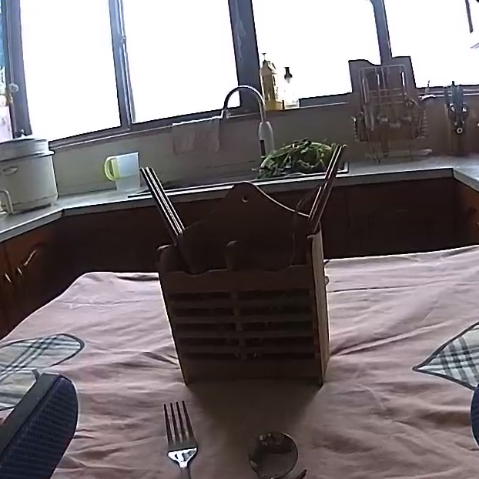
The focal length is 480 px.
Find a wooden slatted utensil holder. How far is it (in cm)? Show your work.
Pixel: (237, 321)
Edges: (170, 323), (326, 306)
Span in pixels = √((326 - 170)² + (323 - 306)²) = 157 px
True span ≈ 14.8 cm
Depth = focal length · true span / span in pixels = 480 · 14.8 / 157 = 45.2 cm
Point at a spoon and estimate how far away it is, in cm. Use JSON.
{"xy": [276, 453], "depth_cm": 30.8}
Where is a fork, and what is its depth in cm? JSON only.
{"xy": [182, 443], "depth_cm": 35.4}
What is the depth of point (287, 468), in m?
0.31
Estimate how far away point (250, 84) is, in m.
2.21
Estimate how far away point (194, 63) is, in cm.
225.9
